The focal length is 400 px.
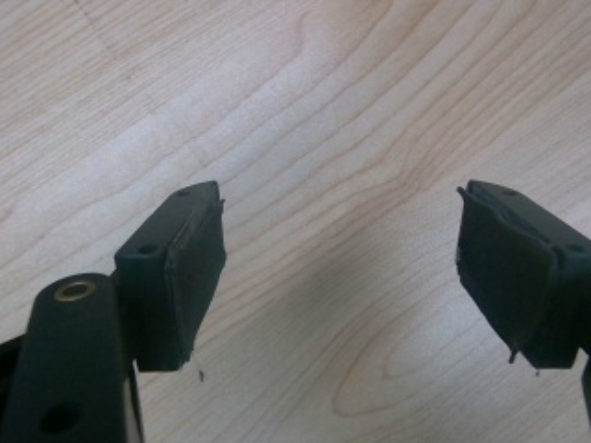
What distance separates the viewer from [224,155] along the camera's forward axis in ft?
0.516

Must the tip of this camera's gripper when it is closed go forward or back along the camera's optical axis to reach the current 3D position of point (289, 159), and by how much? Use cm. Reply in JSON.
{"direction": "forward", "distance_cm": 4.8}

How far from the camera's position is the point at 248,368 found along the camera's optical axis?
0.481ft

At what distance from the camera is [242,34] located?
16.4 cm

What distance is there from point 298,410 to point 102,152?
123 mm

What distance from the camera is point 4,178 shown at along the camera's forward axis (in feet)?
0.531

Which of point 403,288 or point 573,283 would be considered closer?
point 573,283

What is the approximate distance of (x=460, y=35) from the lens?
158mm

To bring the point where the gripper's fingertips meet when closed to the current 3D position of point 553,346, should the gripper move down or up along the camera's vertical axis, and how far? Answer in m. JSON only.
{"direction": "down", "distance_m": 0.029}

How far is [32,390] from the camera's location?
0.183 ft

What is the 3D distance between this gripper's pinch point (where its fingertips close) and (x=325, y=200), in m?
0.046

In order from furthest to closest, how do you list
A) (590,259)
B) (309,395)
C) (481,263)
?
(309,395)
(481,263)
(590,259)

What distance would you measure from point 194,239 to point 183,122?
0.287ft

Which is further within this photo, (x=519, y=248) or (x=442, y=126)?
(x=442, y=126)

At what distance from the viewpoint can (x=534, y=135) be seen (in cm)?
15.1

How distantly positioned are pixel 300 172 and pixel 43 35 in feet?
0.396

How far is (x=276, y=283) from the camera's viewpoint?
15.0cm

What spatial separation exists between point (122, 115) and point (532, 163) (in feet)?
0.531

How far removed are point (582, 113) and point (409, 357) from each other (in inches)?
4.61

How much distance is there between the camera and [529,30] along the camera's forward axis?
15.7 cm

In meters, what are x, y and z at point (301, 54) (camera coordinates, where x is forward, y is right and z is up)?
(0.161, 0.003, 0.067)

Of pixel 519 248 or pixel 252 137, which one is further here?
pixel 252 137

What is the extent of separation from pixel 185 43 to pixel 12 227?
0.099 meters

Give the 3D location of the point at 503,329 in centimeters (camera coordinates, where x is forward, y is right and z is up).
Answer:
(8.6, 4.6, -2.4)

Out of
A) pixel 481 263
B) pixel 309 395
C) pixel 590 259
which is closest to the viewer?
pixel 590 259

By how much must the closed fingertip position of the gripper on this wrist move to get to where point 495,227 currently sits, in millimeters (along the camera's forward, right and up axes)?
(-20, 35, -6)

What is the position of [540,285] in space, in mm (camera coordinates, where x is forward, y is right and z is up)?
(73, 46, -12)
